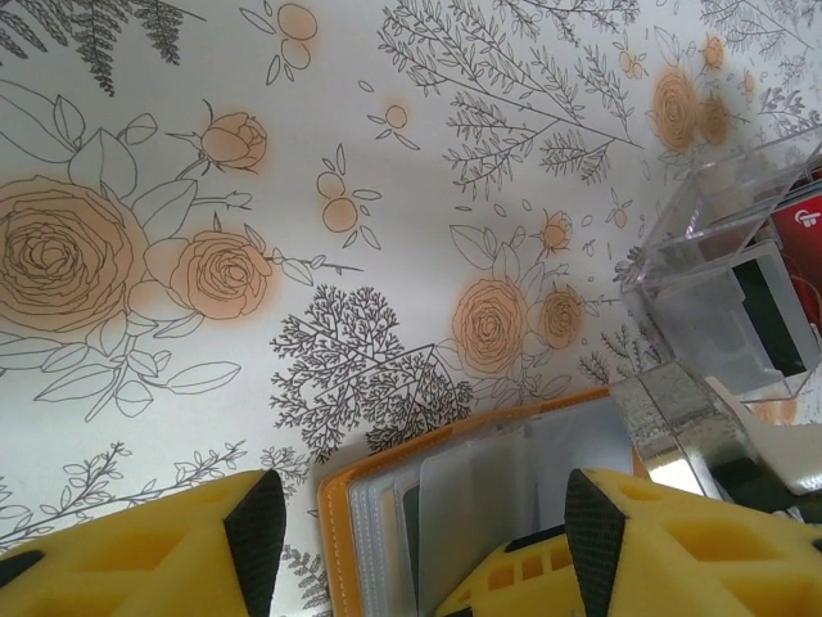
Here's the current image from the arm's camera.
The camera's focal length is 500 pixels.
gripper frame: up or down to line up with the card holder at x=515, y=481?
down

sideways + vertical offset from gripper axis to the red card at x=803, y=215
176 mm right; 11 mm up

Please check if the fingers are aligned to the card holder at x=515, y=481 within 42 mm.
no

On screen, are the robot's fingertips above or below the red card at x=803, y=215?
below

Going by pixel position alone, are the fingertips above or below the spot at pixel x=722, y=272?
below

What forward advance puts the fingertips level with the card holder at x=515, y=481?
approximately 77 mm

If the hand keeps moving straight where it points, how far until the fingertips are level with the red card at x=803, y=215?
approximately 156 mm

